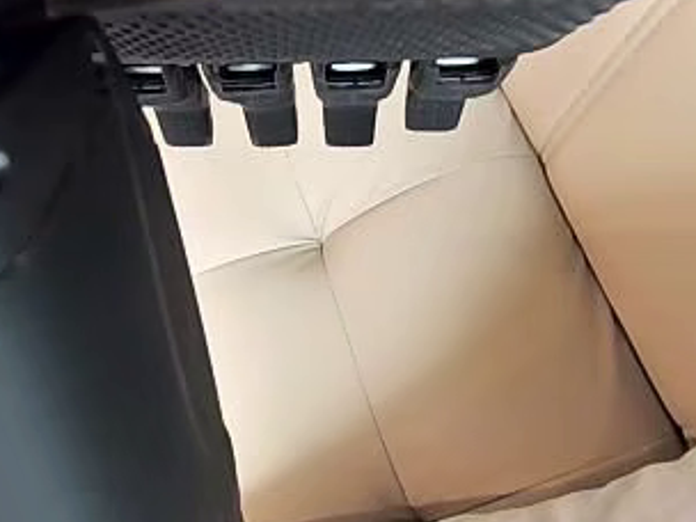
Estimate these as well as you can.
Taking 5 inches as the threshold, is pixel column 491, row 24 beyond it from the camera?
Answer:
nope
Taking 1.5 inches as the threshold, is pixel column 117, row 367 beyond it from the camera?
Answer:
yep
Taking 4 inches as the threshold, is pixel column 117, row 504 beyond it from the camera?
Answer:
nope
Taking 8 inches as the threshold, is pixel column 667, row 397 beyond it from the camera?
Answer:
yep
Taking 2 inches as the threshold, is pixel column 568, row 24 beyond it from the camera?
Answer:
yep
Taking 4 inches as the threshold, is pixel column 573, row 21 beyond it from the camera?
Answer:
nope
